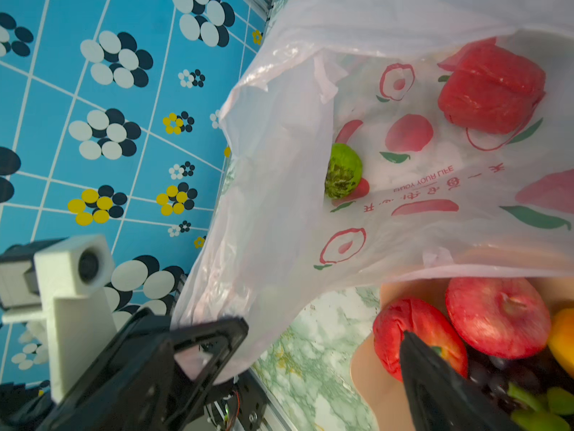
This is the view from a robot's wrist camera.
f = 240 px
Input: In this picture, how far from the camera is the surface at column 123, row 393? Report lengths in millimeters.
Output: 66 mm
Input: Could you check which is nearer to the camera, the surface at column 447, row 181 or the surface at column 518, row 74?
Output: the surface at column 518, row 74
Input: Could you estimate how far the surface at column 117, row 83 is from the camera? Report lengths in millimeters.
Output: 481 mm
Input: Kindly provide the distance between the surface at column 518, row 74 and the surface at column 336, row 380. Report lengths in millimeters.
Output: 369 mm
Input: Of the two, the surface at column 336, row 380 and the surface at column 204, row 190, which one is farther back?
Output: the surface at column 204, row 190
Input: Work out how far the surface at column 200, row 131 is from the camera's viewpoint. Report lengths in millimeters.
Output: 616 mm
Input: how far the surface at column 204, row 190 from the surface at column 117, row 83
Report lengths in millimeters.
Output: 288 mm
